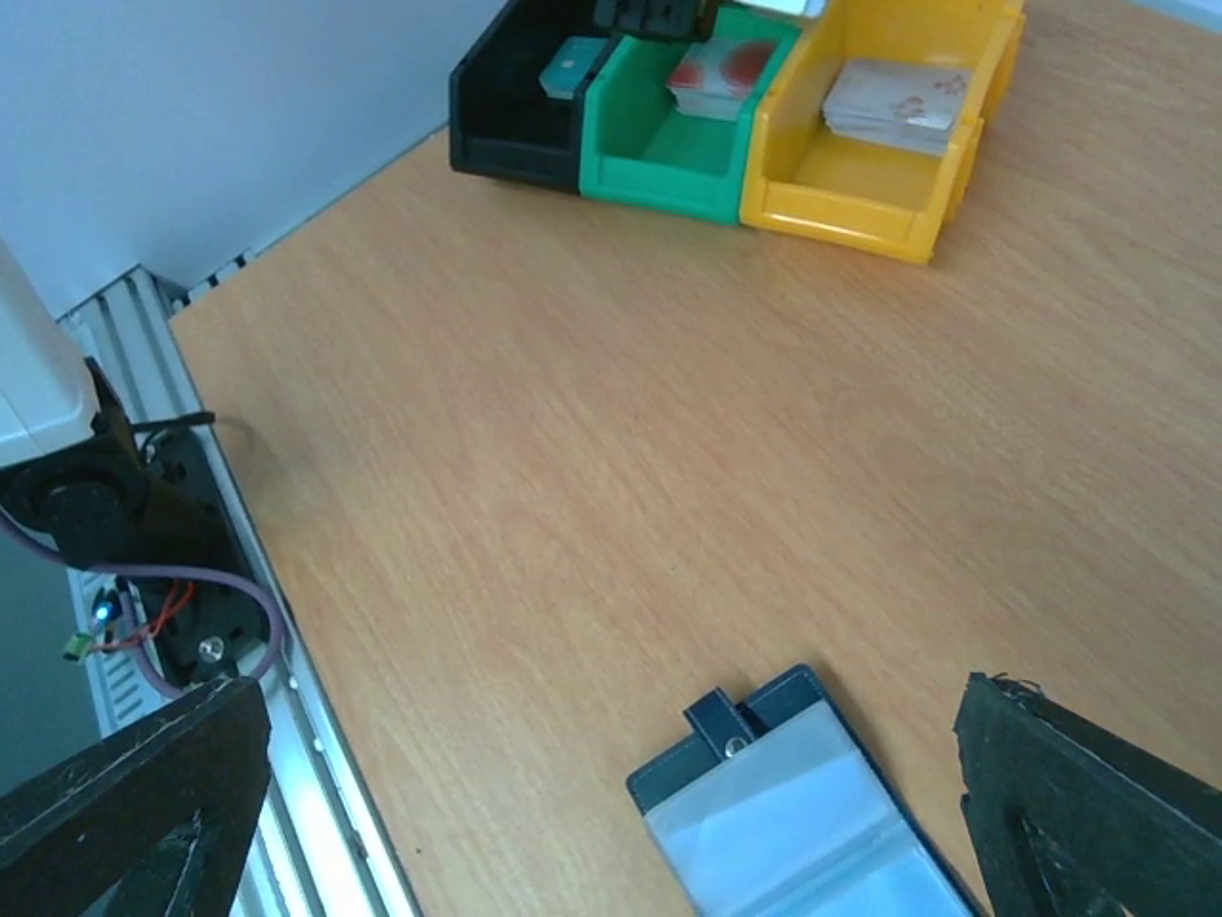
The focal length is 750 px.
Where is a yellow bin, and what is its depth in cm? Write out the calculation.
Position in the image: (791, 191)
Opposite edges: (772, 87), (981, 134)
Apparent size = √((981 − 772)² + (134 − 87)²) = 214 px
Physical size ≈ 12.2 cm
Distance = focal length × physical size ÷ apparent size = 750 × 12.2 ÷ 214 = 42.8 cm
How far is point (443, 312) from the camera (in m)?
0.551
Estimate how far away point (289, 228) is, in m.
0.725
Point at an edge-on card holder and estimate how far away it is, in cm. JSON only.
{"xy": [774, 816], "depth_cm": 32.1}
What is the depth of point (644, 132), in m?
0.557
